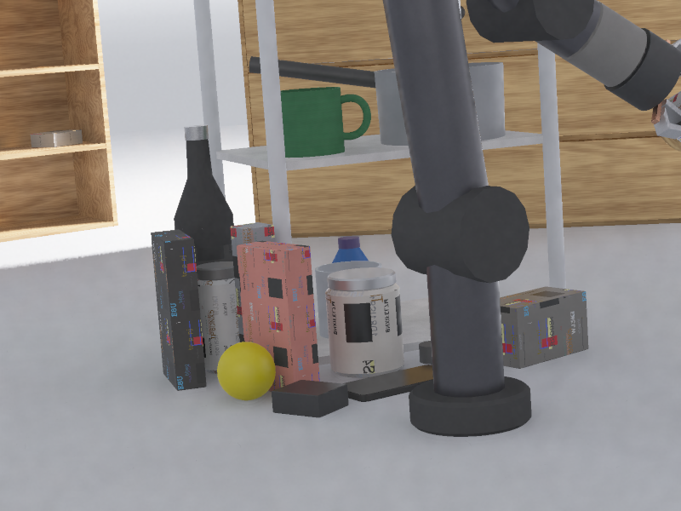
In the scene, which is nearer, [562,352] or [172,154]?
[562,352]

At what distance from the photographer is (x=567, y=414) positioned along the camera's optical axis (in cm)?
159.8

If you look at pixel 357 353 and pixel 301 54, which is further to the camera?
pixel 301 54

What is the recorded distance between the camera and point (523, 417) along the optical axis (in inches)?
61.38

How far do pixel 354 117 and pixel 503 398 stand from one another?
1.48 metres

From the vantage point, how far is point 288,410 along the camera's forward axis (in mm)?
1676

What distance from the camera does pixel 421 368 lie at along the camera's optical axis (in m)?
1.81

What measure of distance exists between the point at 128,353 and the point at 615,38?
0.78 m

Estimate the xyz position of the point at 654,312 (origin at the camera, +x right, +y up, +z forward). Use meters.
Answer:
(0.426, -0.077, 2.082)

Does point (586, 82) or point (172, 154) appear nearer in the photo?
point (586, 82)

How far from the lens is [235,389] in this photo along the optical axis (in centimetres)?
172.7

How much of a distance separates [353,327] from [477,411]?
311 millimetres

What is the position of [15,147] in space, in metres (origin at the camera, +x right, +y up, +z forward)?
(-0.732, 0.243, 3.458)

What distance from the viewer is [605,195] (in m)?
2.88

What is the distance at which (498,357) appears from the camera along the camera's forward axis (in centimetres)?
156.7

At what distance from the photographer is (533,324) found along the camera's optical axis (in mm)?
1820

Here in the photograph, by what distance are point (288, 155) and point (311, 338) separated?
27.3cm

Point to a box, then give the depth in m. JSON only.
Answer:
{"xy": [179, 309], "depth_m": 1.811}
